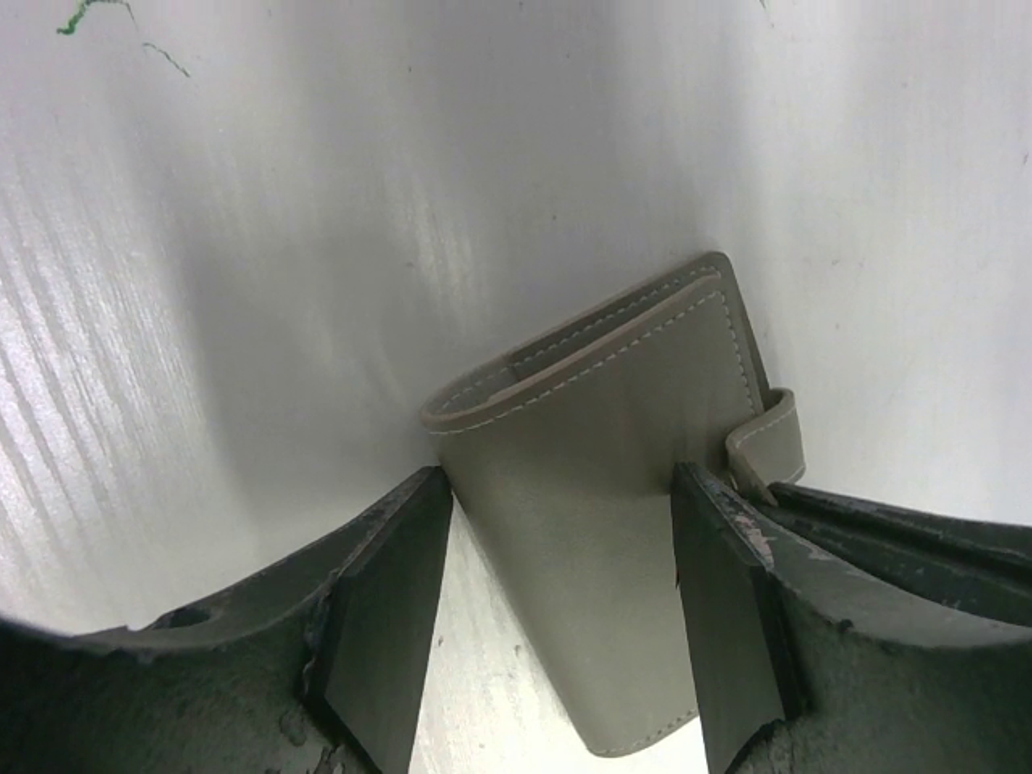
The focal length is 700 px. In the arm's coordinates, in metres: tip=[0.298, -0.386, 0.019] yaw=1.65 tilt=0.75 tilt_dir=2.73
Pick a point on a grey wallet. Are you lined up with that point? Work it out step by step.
Grey wallet: pixel (632, 394)
Spot straight below the gripper: (556, 476)
Offset right in the picture ≈ 0.015 m
Offset up in the picture ≈ 0.018 m
Picture right, in the arm's axes = (cos(yaw), sin(yaw)) = (cos(1.65), sin(1.65)) = (-0.079, 0.997)
Picture up, in the arm's axes = (-sin(yaw), cos(yaw)) = (-0.997, -0.079)
Move = offset right · picture right + offset up · picture up = 0.015 · (-0.079, 0.997) + 0.018 · (-0.997, -0.079) = (-0.019, 0.014) m
Goal = tip + move = (0.298, -0.386) + (-0.019, 0.014) = (0.279, -0.372) m
Distance to move = √((-0.019)² + 0.014²) = 0.024 m
Lined up (within 0.02 m)? 0.024 ≥ 0.02, so no
